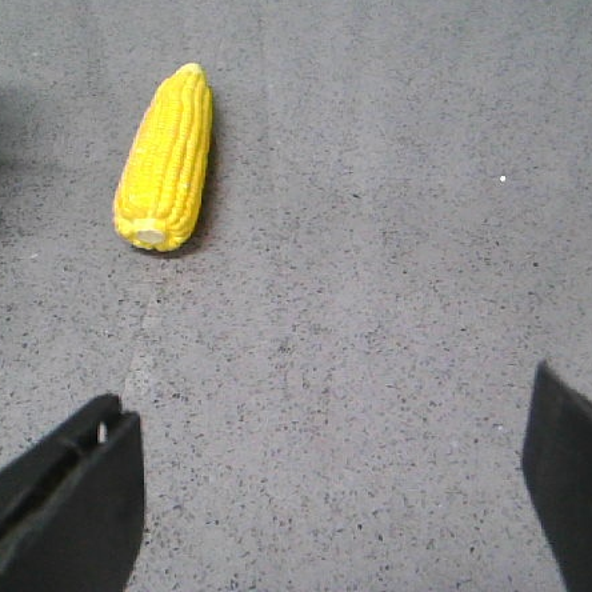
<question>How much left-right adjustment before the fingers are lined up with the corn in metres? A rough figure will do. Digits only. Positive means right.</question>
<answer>-0.10</answer>
